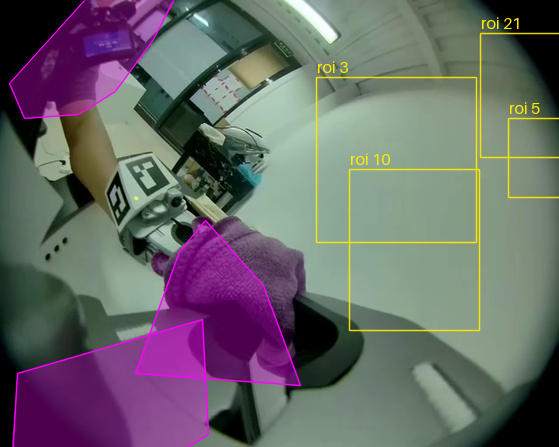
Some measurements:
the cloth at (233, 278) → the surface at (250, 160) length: 125.3 cm
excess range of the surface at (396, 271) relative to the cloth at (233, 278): 8.8 cm
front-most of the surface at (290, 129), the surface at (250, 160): The surface at (250, 160)
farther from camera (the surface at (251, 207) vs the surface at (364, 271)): The surface at (251, 207)
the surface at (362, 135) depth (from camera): 49.8 cm
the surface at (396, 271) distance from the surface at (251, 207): 68.7 cm
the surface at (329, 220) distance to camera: 31.9 cm
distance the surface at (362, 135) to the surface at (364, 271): 63.3 cm
